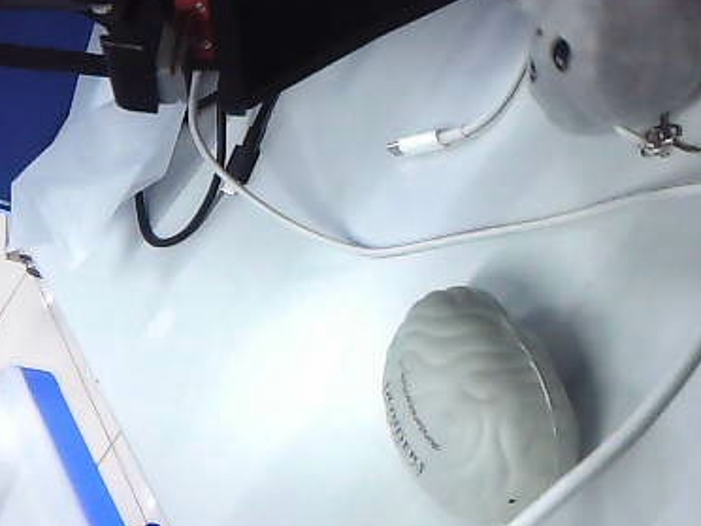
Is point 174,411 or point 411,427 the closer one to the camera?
point 411,427

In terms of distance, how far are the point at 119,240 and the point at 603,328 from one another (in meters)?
0.295

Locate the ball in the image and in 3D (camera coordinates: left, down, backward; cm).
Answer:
(475, 402), at (-3.5, 3.9, -24.1)

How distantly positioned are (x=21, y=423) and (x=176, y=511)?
151mm

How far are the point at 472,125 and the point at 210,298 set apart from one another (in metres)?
0.159

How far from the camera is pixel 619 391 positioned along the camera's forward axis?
262mm

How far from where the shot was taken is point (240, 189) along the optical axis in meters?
0.393

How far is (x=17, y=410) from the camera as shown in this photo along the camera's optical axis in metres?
0.504

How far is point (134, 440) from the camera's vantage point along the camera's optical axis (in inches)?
16.73

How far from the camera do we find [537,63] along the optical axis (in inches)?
10.18

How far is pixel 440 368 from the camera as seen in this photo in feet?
0.821

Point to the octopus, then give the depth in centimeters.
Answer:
(634,6), 23.5 centimeters

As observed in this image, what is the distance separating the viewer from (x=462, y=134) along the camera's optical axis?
0.326 m

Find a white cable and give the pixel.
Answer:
[694,372]

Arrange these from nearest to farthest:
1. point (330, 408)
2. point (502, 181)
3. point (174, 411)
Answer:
point (502, 181), point (330, 408), point (174, 411)

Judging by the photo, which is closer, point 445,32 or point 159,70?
point 159,70

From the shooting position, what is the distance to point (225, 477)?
0.375 metres

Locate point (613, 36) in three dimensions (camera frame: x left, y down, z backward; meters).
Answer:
(-0.074, -0.064, -0.235)

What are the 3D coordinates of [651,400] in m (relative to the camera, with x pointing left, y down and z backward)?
(-0.090, 0.041, -0.253)

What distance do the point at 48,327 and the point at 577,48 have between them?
1.825 meters
